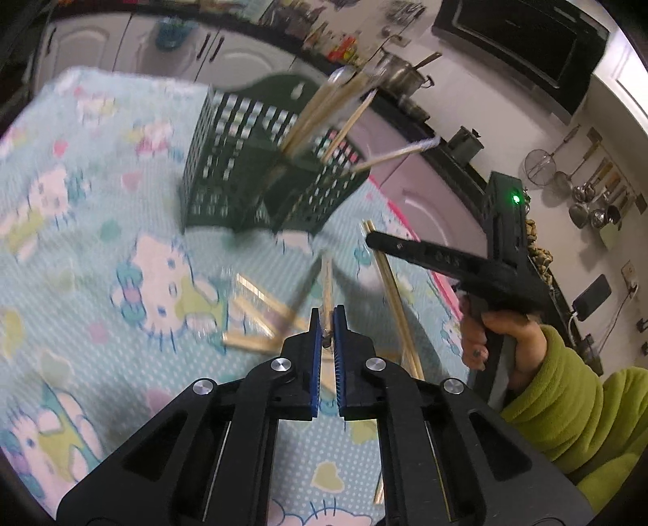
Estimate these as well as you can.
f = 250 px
depth check: the surface at (450, 149) vs the surface at (319, 214), which is farther
Tell me briefly. Probably the surface at (450, 149).
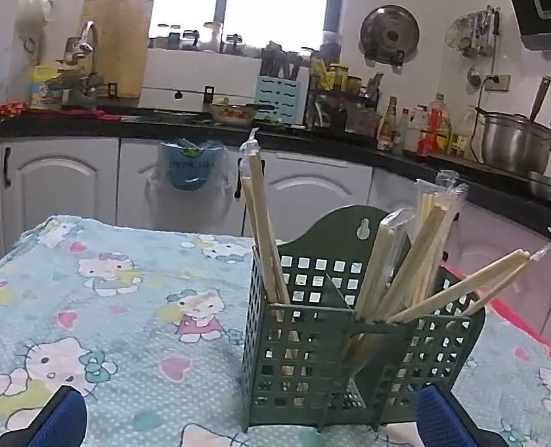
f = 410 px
depth check: the surface at (226, 293) vs the surface at (8, 137), which is farther
Tell me briefly. Probably the surface at (8, 137).
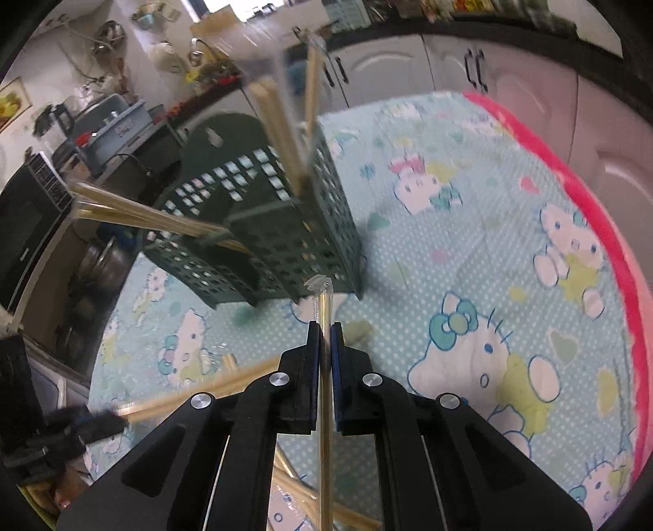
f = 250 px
depth check: the surface at (489, 312) vs the surface at (243, 160), which is farther
Tell me briefly. Probably the surface at (243, 160).
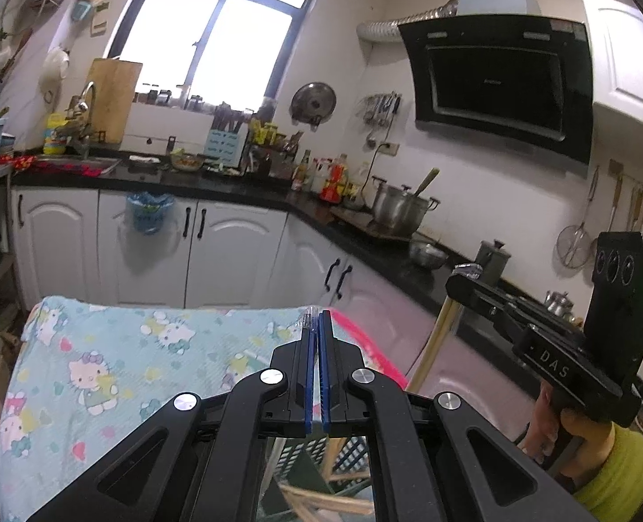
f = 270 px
depth check: the surface at (436, 233) vs the surface at (214, 379), which is farther
Tell me briefly. Probably the surface at (436, 233).
